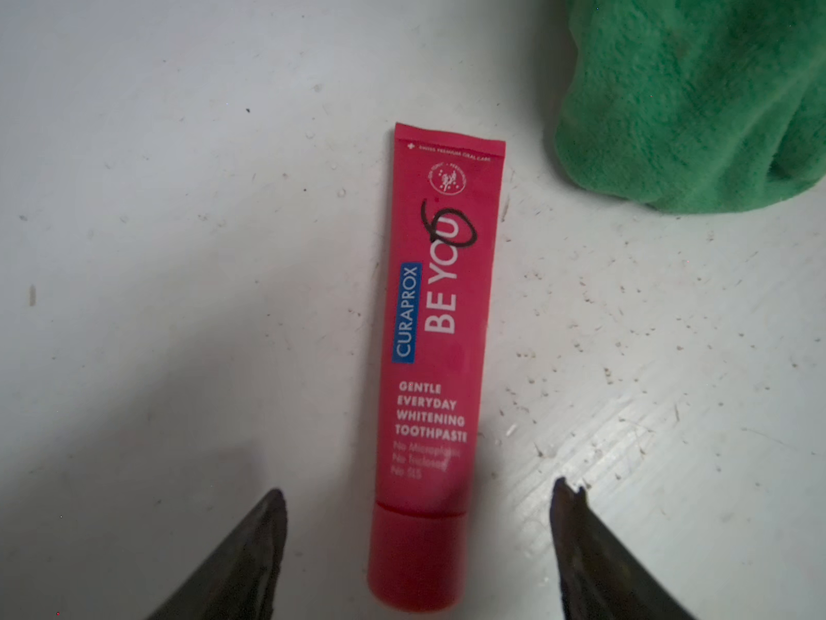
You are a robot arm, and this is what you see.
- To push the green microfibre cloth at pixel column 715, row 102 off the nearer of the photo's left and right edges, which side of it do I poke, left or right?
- Left.
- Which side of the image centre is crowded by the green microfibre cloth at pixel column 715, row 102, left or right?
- Right.
